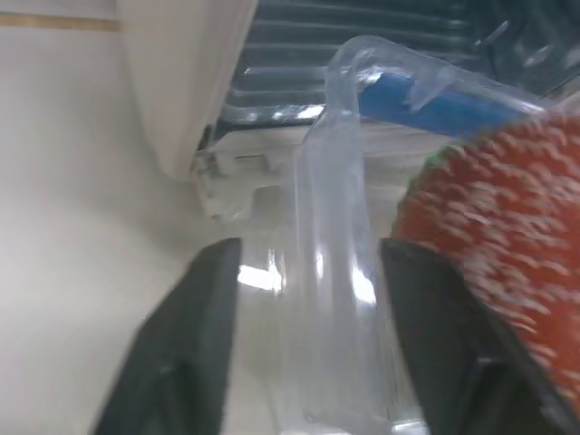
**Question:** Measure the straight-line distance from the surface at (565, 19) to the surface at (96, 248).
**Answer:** About 324 mm, straight-line.

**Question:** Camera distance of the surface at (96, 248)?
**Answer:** The depth is 150 mm.

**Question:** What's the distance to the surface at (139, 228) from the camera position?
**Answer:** Approximately 158 mm.

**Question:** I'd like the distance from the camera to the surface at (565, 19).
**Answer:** Estimated at 244 mm.

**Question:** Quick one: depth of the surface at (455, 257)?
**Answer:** The surface at (455, 257) sits about 96 mm away.

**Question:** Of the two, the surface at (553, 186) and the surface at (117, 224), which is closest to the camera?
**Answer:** That's the surface at (553, 186).

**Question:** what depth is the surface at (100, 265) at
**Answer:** Around 149 mm.

